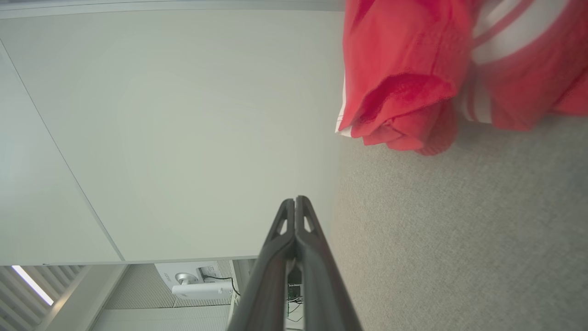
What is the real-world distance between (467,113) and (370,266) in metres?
0.242

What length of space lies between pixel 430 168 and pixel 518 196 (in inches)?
2.66

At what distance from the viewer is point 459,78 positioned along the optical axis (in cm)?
8.7

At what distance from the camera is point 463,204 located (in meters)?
0.153

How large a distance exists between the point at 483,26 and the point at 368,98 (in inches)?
2.31

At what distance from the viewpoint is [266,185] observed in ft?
2.884

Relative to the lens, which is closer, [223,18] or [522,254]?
[522,254]

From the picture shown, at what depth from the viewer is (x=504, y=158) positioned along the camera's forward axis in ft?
0.404

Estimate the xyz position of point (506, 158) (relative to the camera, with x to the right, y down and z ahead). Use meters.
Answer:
(0.119, -0.014, 0.122)

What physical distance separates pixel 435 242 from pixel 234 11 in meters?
0.711

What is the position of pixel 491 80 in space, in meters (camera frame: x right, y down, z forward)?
(0.086, -0.045, 0.095)

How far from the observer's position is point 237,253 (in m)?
1.063

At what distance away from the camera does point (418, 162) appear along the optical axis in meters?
0.194

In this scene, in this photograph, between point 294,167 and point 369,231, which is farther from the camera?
point 294,167

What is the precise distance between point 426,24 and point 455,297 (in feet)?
0.588

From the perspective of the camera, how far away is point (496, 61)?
0.292 feet

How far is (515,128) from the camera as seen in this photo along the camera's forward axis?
104 millimetres

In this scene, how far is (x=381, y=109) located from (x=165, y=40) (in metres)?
0.733

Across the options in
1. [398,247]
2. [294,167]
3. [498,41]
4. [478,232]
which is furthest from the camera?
[294,167]

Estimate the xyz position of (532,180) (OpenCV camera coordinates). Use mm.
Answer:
(122, -2, 110)

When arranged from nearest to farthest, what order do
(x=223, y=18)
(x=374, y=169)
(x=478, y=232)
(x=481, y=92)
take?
(x=481, y=92) < (x=478, y=232) < (x=374, y=169) < (x=223, y=18)

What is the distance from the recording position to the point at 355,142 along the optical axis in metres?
0.357

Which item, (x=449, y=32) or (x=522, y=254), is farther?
(x=522, y=254)
